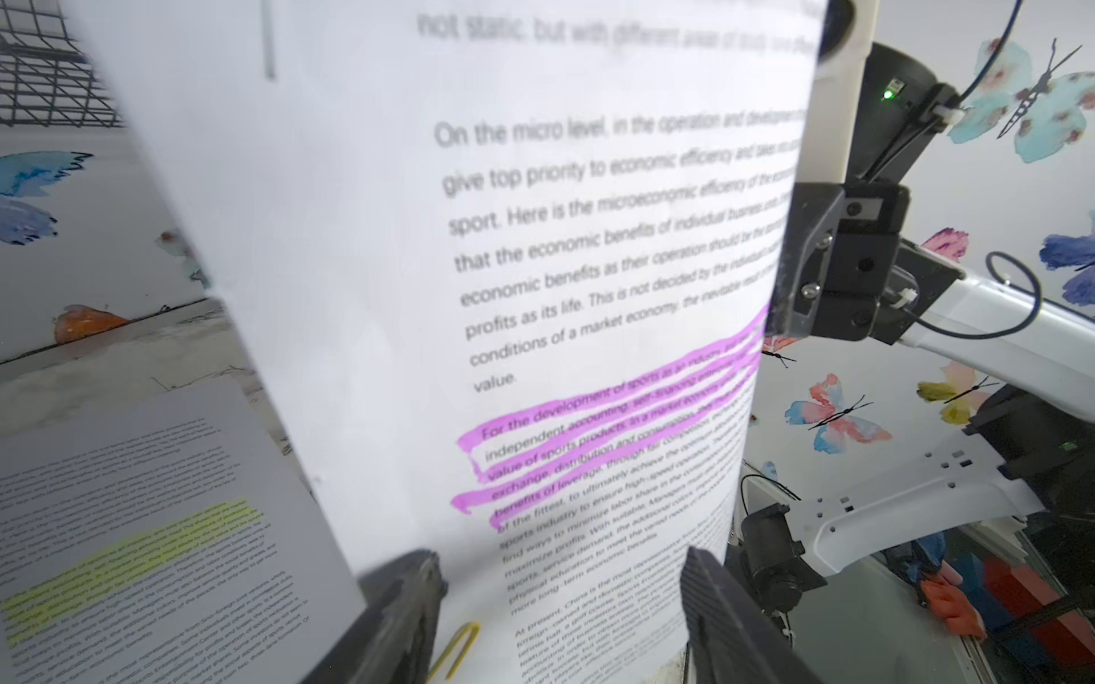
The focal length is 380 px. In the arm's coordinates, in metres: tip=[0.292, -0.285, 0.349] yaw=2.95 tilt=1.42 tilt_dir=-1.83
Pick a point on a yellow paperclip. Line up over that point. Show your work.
Yellow paperclip: at (455, 648)
Spot straight below the gripper: (510, 616)
Gap right in the image ≈ -0.013 m
Gap up in the image ≈ -0.007 m
Image right, in the arm's axes = (cos(yaw), sin(yaw)) = (cos(2.95), sin(2.95)) = (-0.982, 0.190)
Image up, in the arm's axes = (-sin(yaw), cos(yaw)) = (-0.190, -0.982)
Move = gap right × image right + gap up × image up = -0.013 × (-0.982, 0.190) + (-0.007) × (-0.190, -0.982) = (0.014, 0.004) m
Goal = tip + move = (0.292, -0.285) + (0.014, 0.004) = (0.306, -0.281) m
Length of the move = √(0.014² + 0.004²) = 0.015 m
Already lined up (within 0.02 m)? 0.015 < 0.02, so yes
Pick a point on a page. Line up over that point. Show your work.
Page: at (534, 237)
Spot straight below the gripper: (510, 616)
Gap right in the image ≈ -0.032 m (measured parallel to the ground, though from here the point appears right of the landing spot)
Gap up in the image ≈ 0.019 m
Image right, in the arm's axes = (cos(yaw), sin(yaw)) = (cos(2.95), sin(2.95)) = (-0.982, 0.190)
Image up, in the arm's axes = (-sin(yaw), cos(yaw)) = (-0.190, -0.982)
Move = gap right × image right + gap up × image up = -0.032 × (-0.982, 0.190) + 0.019 × (-0.190, -0.982) = (0.028, -0.025) m
Goal = tip + move = (0.292, -0.285) + (0.028, -0.025) = (0.320, -0.310) m
Length of the move = √(0.028² + (-0.025)²) = 0.038 m
Already lined up (within 0.02 m)? 0.038 ≥ 0.02, so no
